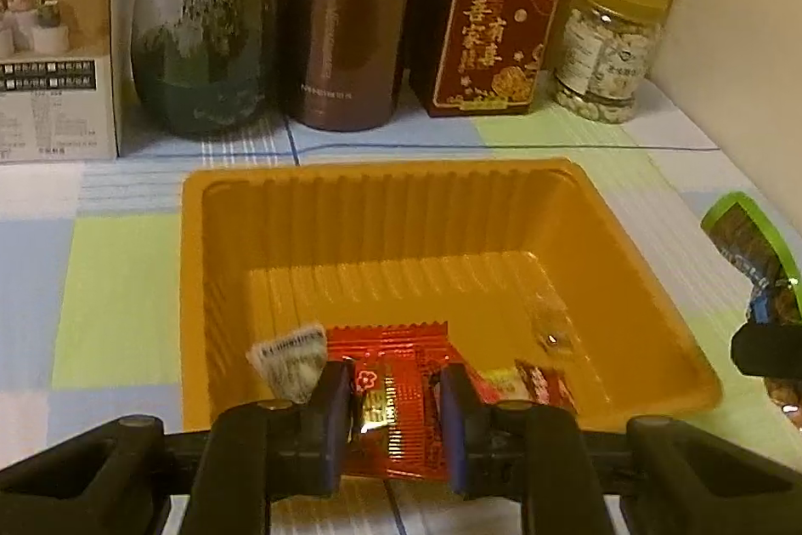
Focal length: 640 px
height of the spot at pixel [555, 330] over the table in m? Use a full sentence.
Measured up from the table, the spot at pixel [555, 330] is at 0.000 metres.
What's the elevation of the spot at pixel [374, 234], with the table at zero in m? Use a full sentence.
Measured up from the table, the spot at pixel [374, 234] is at 0.018 metres.
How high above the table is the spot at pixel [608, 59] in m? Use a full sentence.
Relative to the table, the height of the spot at pixel [608, 59] is 0.072 metres.
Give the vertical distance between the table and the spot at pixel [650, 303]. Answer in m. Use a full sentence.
Relative to the table, the height of the spot at pixel [650, 303] is 0.060 metres.
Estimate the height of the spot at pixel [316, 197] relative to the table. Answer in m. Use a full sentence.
Measured up from the table, the spot at pixel [316, 197] is at 0.045 metres.
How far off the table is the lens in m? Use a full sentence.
The lens's height over the table is 0.300 metres.
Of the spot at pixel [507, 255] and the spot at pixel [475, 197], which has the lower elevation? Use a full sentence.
Of the spot at pixel [507, 255] and the spot at pixel [475, 197], the spot at pixel [507, 255] is lower.
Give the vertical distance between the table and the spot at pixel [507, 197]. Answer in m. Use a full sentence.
The spot at pixel [507, 197] is 0.043 metres above the table.
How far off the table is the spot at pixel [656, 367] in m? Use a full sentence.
Measured up from the table, the spot at pixel [656, 367] is at 0.041 metres.
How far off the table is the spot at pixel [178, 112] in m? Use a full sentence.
The spot at pixel [178, 112] is 0.027 metres above the table.
